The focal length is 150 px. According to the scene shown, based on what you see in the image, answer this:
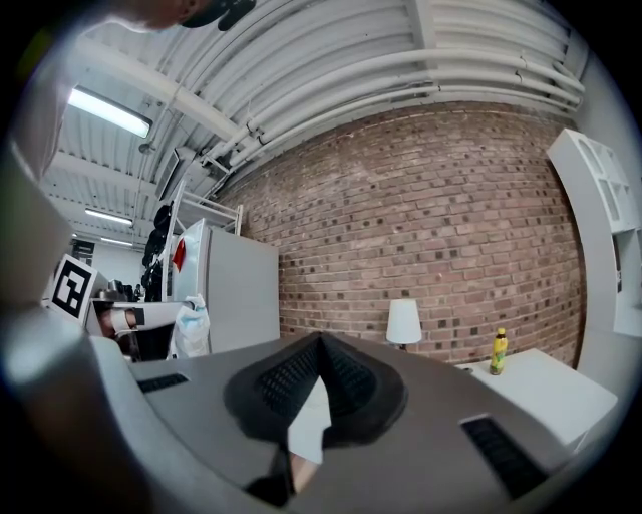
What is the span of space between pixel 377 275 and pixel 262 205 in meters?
1.17

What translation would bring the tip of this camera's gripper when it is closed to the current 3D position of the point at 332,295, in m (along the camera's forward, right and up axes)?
(0.794, 0.064, -0.189)

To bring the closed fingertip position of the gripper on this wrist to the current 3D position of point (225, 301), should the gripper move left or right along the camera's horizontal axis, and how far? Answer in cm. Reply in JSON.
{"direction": "left", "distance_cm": 46.4}

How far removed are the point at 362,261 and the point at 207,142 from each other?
88.06 inches

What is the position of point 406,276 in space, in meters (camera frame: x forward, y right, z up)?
(0.734, 0.438, -0.110)

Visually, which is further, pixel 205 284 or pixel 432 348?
pixel 432 348

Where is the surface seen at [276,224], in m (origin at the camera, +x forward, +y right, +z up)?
(1.199, -0.382, 0.256)

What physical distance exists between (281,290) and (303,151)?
1.23 meters

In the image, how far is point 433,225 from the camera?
0.70 m

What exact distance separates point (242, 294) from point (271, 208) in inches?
31.98

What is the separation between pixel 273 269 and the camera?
0.99m

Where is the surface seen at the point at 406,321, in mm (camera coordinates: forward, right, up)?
(555, 346, -274)

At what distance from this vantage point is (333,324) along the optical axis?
86.8 centimetres

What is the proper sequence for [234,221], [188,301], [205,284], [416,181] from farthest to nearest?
[234,221]
[416,181]
[205,284]
[188,301]

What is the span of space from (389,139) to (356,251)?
0.86m

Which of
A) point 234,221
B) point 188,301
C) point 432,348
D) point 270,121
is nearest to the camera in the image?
point 188,301

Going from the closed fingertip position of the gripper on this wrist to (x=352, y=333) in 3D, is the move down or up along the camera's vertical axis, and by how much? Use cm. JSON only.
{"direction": "down", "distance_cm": 39.6}

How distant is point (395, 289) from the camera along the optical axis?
74.9cm

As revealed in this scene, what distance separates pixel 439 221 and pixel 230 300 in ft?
3.81

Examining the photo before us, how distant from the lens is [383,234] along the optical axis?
81.9 centimetres

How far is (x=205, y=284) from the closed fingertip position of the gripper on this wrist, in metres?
0.69

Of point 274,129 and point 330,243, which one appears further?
point 274,129

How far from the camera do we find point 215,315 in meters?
0.58

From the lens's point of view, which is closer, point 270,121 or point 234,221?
point 270,121

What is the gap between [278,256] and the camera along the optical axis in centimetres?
105.4

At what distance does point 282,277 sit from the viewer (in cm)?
109.0

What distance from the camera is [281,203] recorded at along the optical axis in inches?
47.81
